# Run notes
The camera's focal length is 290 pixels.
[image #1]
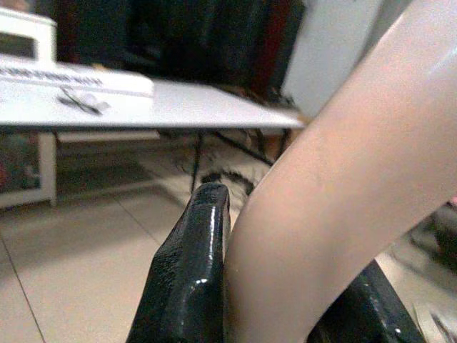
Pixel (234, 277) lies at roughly 6 cm from the camera.
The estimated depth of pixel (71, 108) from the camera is 66 cm.
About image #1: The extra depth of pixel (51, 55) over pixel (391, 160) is 96 cm.
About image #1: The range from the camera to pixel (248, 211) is 6 cm.
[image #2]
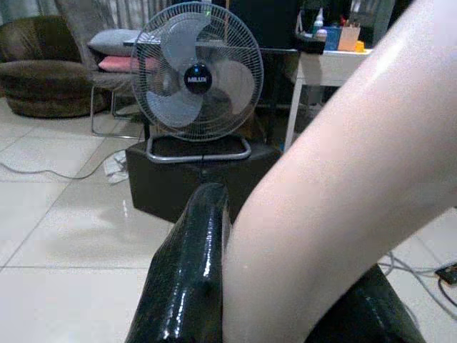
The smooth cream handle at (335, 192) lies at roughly 7 cm from the camera.
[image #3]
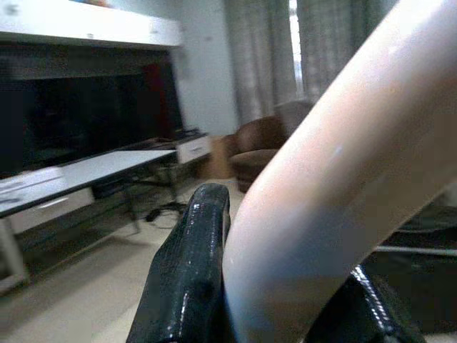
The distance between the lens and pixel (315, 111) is 7 cm.
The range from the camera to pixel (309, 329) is 6 cm.
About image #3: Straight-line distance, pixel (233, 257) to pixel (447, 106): 5 cm.
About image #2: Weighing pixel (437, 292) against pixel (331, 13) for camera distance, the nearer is pixel (437, 292).
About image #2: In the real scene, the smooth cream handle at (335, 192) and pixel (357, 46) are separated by 123 cm, point to point.
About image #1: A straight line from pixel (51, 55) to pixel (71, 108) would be 52 cm long.
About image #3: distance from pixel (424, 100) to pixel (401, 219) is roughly 3 cm
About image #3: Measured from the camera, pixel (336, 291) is 6 cm away.
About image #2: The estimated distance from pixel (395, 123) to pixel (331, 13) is 126 cm.
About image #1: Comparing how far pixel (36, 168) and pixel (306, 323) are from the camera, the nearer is pixel (306, 323).
